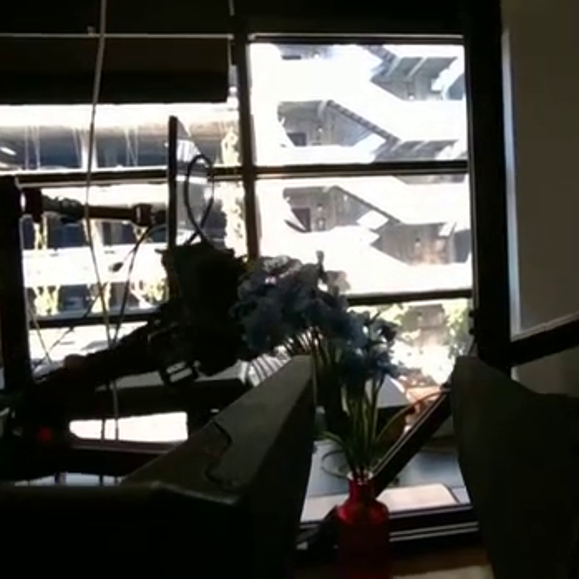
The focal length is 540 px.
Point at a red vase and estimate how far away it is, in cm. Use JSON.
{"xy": [360, 513], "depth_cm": 64.4}
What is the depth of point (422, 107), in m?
3.42
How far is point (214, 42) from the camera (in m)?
3.12
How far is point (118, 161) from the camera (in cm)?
310.3
